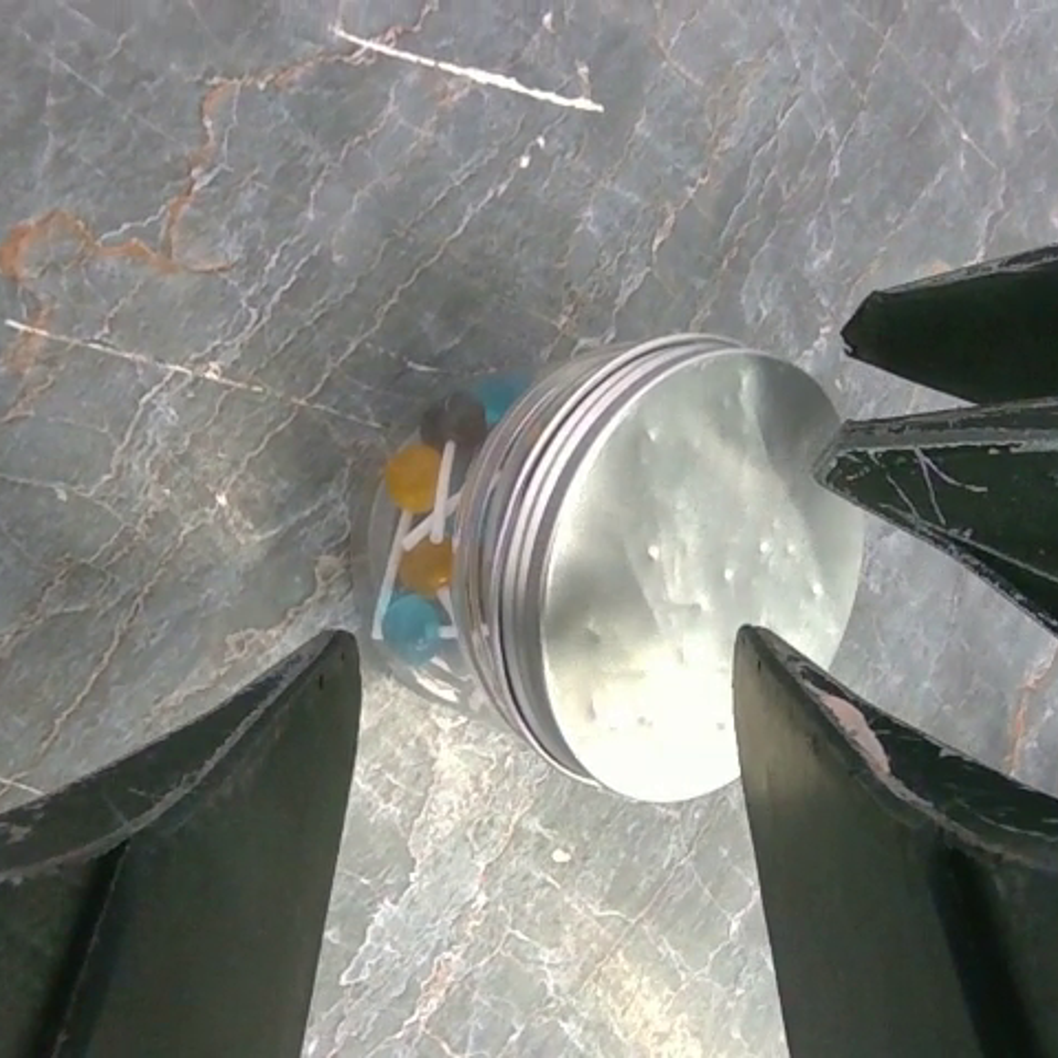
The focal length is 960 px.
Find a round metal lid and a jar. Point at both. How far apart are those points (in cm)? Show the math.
Round metal lid: at (699, 541), depth ≈ 15.9 cm
Jar: at (607, 523), depth ≈ 14.9 cm
Difference in the image plane ≈ 1.6 cm
Depth difference = 15.9 - 14.9 = 1.0 cm
Distance = sqrt(difference in the image plane^2 + depth difference^2) = sqrt(1.6^2 + 1.0^2) = 1.9 cm
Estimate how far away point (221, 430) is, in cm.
18.9
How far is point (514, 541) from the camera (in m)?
0.148
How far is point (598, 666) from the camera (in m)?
0.151
